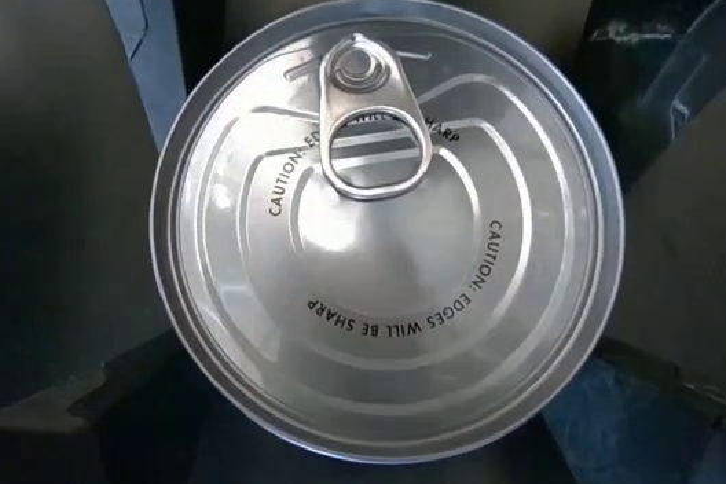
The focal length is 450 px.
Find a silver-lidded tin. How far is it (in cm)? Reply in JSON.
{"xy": [388, 260], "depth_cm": 8.3}
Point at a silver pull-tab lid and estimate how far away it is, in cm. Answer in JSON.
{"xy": [363, 81], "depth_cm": 8.3}
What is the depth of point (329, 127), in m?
0.082
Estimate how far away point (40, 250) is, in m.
0.126
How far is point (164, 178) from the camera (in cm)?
7.9
